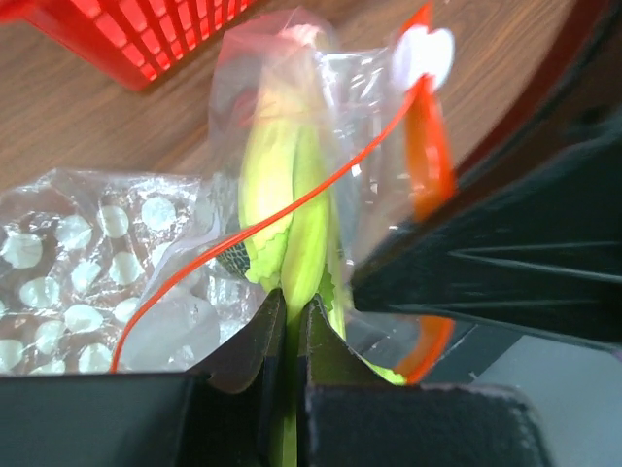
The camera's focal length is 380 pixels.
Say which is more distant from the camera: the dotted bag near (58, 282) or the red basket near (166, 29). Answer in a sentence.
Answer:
Of the dotted bag near (58, 282) and the red basket near (166, 29), the camera is farther from the dotted bag.
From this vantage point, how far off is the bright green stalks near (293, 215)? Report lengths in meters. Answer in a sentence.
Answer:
The bright green stalks near (293, 215) sits 0.135 meters from the camera.
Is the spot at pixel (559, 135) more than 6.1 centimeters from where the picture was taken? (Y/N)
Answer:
Y.
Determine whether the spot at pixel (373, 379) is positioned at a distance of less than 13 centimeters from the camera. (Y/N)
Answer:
Y.
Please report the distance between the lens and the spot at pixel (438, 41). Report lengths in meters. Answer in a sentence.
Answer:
Measured from the camera, the spot at pixel (438, 41) is 0.098 meters away.
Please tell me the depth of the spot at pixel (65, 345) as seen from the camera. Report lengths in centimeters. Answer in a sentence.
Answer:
The spot at pixel (65, 345) appears at a camera distance of 32.7 centimeters.
